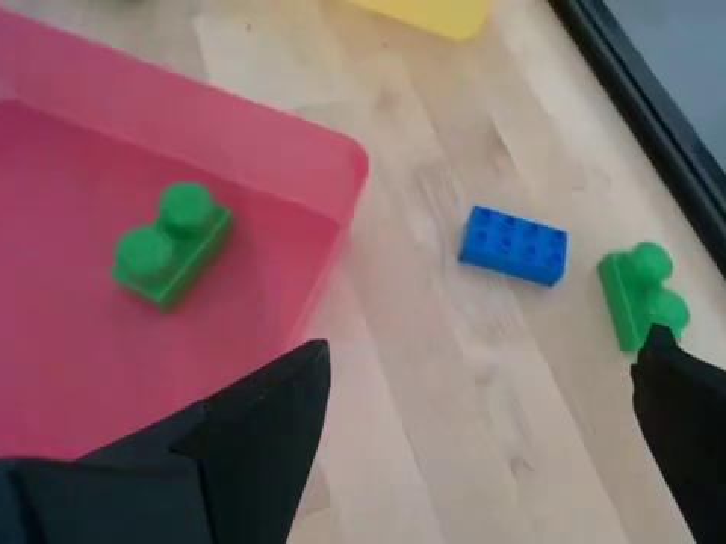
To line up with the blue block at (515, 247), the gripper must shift right.
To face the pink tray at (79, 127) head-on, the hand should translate 227 mm to the left and 36 mm up.
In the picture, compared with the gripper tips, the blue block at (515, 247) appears higher.
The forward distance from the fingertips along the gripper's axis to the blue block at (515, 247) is 189 mm.
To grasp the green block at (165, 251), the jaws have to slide left.
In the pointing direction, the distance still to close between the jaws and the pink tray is 215 mm.
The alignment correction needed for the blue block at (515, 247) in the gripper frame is 41 mm to the right and 33 mm down.
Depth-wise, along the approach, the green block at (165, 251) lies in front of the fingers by 130 mm.
